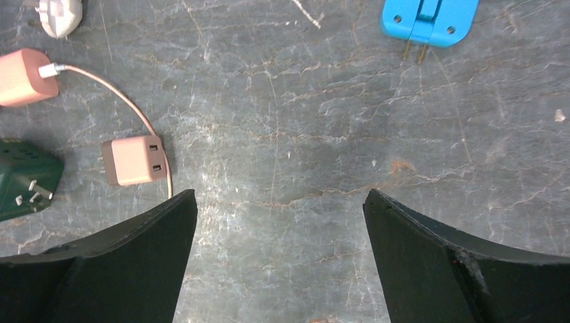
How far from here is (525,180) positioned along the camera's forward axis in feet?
0.758

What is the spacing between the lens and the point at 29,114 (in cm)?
28.9

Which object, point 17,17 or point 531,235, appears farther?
point 17,17

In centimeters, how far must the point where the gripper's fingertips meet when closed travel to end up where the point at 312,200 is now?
11.2

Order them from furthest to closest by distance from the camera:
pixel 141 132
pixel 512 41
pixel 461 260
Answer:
pixel 141 132 > pixel 512 41 > pixel 461 260

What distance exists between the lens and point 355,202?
25.1 cm

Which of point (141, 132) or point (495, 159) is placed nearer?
point (495, 159)

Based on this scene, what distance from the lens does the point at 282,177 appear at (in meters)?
0.258

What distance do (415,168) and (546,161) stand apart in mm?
99

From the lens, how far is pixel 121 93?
0.890 ft

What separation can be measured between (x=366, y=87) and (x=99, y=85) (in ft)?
0.812

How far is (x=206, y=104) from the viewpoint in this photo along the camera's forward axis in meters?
0.262

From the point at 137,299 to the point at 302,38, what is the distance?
22.4cm

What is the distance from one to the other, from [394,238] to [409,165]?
150mm

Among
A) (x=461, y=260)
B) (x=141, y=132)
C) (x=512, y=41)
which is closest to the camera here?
(x=461, y=260)

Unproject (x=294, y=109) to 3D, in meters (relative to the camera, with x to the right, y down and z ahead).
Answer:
(0.009, -0.046, 0.252)

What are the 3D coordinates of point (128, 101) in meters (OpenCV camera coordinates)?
(-0.145, -0.057, 0.270)

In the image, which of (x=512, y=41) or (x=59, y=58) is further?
(x=59, y=58)

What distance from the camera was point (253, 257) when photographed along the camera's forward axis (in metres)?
0.269

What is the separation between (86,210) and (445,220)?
33.7cm

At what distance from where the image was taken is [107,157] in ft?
0.826

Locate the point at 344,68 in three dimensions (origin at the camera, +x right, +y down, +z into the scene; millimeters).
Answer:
(51, -78, 243)

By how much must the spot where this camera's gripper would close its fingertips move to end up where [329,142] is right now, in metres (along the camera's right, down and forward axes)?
(0.041, -0.034, 0.100)

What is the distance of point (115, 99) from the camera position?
0.900 feet

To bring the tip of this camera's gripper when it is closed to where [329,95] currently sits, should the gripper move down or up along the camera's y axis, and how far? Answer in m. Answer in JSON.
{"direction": "up", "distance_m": 0.074}

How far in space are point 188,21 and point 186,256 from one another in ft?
0.703

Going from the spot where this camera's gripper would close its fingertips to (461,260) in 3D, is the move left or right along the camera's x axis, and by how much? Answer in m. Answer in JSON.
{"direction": "right", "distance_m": 0.044}
